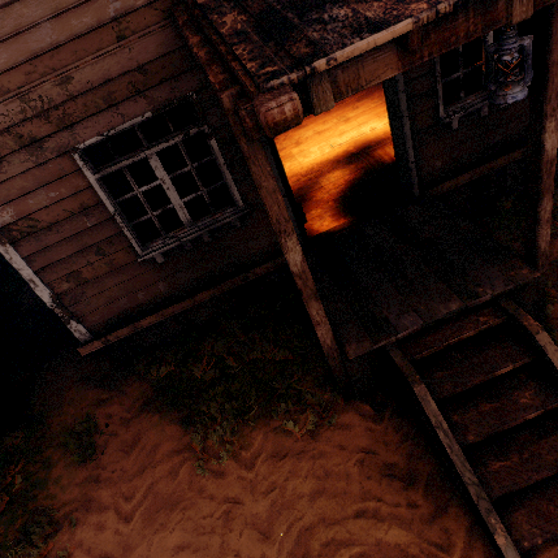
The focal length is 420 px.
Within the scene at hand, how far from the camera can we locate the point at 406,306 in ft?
14.3

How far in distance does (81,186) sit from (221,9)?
8.00 feet

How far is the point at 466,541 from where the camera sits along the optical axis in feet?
12.2

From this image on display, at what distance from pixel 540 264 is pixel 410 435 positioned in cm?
212

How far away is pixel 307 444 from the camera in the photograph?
4.51 metres

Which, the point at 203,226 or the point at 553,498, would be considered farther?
the point at 203,226

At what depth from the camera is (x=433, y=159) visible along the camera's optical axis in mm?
5452

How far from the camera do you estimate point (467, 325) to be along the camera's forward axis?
4174 mm

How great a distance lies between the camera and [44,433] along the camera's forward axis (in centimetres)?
561

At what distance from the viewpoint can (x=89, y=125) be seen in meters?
4.02

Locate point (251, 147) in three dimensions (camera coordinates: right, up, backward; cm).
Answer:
(-20, 89, -275)

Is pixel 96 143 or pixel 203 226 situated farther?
pixel 203 226

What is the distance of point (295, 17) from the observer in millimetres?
2522

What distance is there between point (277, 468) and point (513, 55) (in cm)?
405

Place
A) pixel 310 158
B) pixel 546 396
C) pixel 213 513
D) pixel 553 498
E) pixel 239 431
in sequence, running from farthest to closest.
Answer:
1. pixel 310 158
2. pixel 239 431
3. pixel 213 513
4. pixel 546 396
5. pixel 553 498

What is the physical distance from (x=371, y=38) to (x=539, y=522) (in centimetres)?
377

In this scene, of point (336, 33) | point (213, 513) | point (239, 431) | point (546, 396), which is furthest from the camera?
point (239, 431)

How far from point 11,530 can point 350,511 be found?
12.7 ft

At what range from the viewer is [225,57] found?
2646 mm

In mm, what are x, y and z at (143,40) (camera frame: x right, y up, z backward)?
(-1290, 2258, -3729)

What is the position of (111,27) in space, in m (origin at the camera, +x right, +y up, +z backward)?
(-1.56, 2.32, -3.61)

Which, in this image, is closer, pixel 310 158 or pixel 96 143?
pixel 96 143

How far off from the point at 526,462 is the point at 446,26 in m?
3.41
